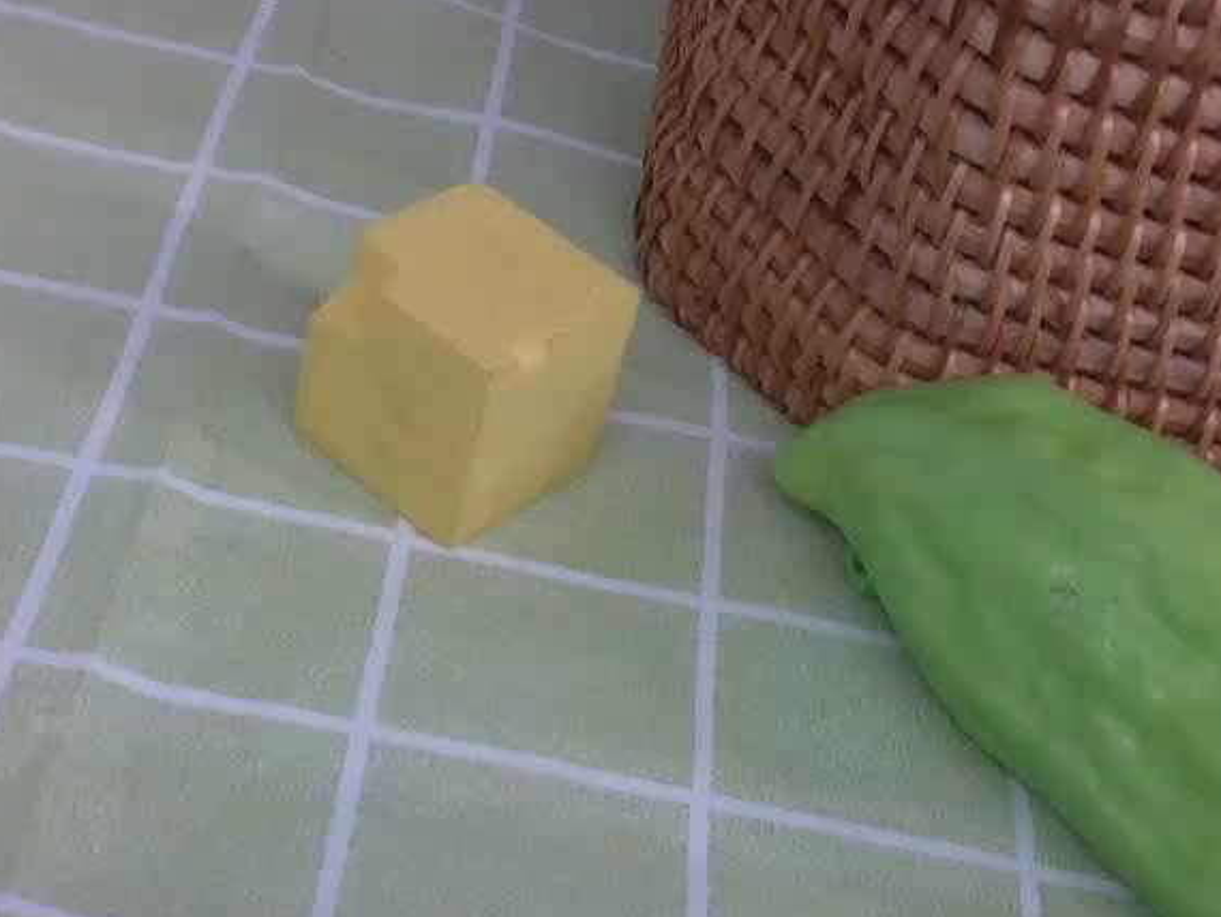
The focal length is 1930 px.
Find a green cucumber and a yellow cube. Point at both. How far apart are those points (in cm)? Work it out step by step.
Green cucumber: pixel (1155, 652), depth ≈ 26.2 cm
Yellow cube: pixel (470, 331), depth ≈ 27.8 cm
Offset across the image ≈ 10.4 cm
Depth offset = 27.8 − 26.2 = 1.6 cm
Total distance = √(offset across the image² + depth offset²) = √(10.4² + 1.6²) = 10.5 cm
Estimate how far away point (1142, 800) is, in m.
0.264
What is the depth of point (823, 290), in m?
0.319
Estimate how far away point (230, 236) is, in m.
0.341
